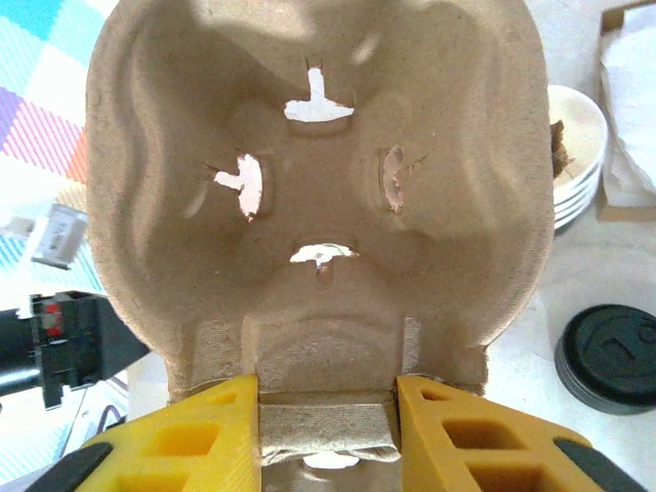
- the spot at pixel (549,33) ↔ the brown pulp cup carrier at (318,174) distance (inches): 20
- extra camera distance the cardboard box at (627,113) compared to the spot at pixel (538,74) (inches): 12
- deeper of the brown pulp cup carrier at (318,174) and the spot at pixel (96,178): brown pulp cup carrier at (318,174)
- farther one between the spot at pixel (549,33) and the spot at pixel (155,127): spot at pixel (549,33)
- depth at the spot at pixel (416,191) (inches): 5
